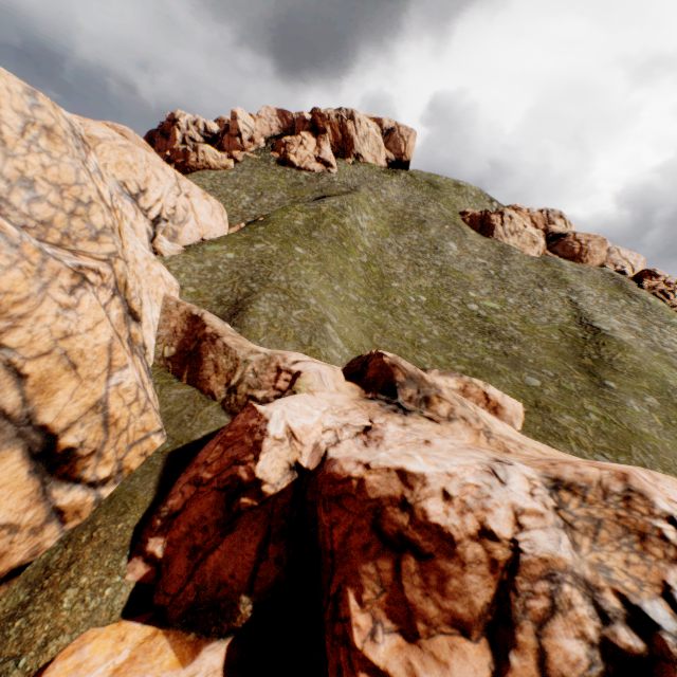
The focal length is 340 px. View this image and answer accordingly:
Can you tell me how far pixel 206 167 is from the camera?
205ft

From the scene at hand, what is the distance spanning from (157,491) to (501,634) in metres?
12.7

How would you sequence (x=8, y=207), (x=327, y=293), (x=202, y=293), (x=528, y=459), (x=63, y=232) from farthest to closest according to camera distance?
1. (x=327, y=293)
2. (x=202, y=293)
3. (x=528, y=459)
4. (x=63, y=232)
5. (x=8, y=207)

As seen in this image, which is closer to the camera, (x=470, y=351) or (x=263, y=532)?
(x=263, y=532)

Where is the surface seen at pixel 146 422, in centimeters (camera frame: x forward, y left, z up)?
(1487, 843, -369)

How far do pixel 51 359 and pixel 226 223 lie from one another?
32548mm

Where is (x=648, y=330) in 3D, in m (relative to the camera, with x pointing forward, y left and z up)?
(38.62, -35.43, 0.91)

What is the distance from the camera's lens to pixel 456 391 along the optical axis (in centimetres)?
2156

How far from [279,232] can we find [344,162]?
48.4m

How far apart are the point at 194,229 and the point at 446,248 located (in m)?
35.2

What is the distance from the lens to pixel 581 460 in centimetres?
1358

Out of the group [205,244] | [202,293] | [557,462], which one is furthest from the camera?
[205,244]

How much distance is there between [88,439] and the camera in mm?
12047

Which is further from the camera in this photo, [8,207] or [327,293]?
[327,293]

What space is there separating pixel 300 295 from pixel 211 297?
22.4 ft

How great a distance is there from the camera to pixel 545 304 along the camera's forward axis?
134 ft

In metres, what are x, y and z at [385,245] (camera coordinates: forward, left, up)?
(46.09, -6.41, 12.60)

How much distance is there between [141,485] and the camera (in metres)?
14.1

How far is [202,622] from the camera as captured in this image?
964 cm

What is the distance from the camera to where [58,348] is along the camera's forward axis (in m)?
10.2

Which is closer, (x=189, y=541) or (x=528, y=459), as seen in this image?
(x=189, y=541)

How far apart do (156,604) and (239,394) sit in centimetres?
935

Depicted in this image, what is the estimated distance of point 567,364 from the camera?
29.4m
